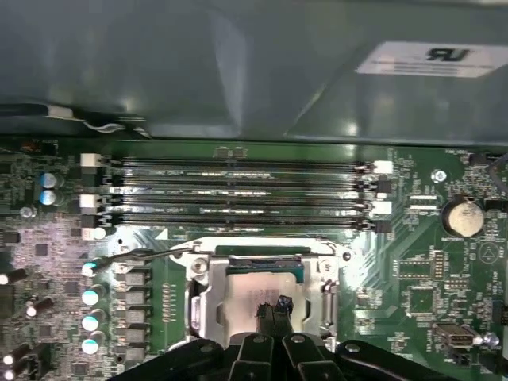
width of the coin cell battery (centimeters) = 2.3
dist the coin cell battery located at (462,217) to the cpu located at (242,286) (centimeters) = 12.9
the cpu z-depth (centimeters) = 16.9
sensor-to-coin cell battery distance (centimeters) = 17.5
